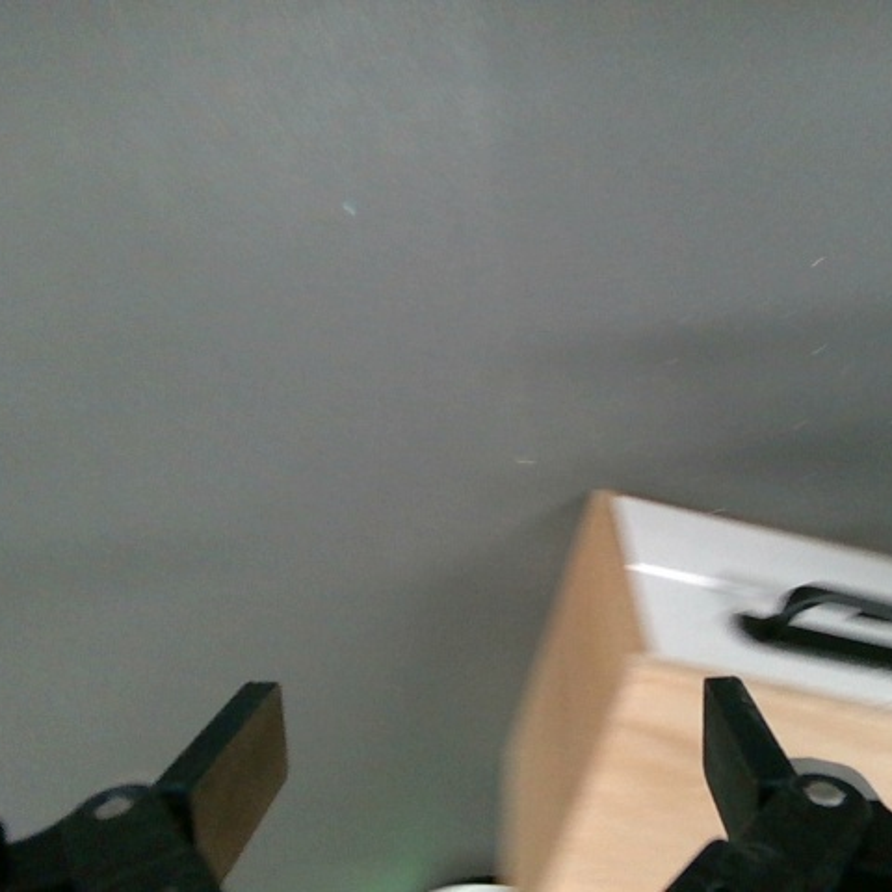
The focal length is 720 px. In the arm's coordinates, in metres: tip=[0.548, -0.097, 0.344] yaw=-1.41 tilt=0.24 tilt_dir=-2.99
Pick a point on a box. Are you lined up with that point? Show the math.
Box: at (582, 746)
Spot straight below the gripper: (524, 386)
Gap right in the image ≈ 0.029 m
Gap up in the image ≈ -0.156 m
Image right, in the arm's axes = (cos(yaw), sin(yaw)) = (cos(-1.41), sin(-1.41)) = (0.160, -0.987)
Image up, in the arm's axes = (-sin(yaw), cos(yaw)) = (0.987, 0.160)
Move = gap right × image right + gap up × image up = 0.029 × (0.160, -0.987) + (-0.156) × (0.987, 0.160) = (-0.149, -0.054) m
Target = tip + move = (0.548, -0.097) + (-0.149, -0.054) = (0.399, -0.151) m
Distance to move = √((-0.149)² + (-0.054)²) = 0.158 m
Lined up (within 0.02 m)? 0.158 ≥ 0.02, so no
